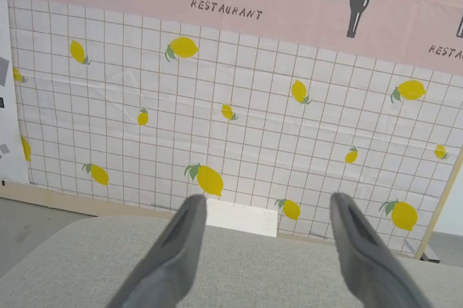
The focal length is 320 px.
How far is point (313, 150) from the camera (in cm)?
89.3
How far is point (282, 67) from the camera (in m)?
0.813
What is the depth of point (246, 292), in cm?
33.3
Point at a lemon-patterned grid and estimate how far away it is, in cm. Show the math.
Position in the image: (278, 149)
Opposite edges: (17, 88), (451, 167)
Size in the image = √((451 - 17)² + (167 - 88)²) = 441 px
Physical size ≈ 126.3 cm
Depth = focal length × physical size / size in the image = 320 × 126.3 / 441 = 91.6 cm
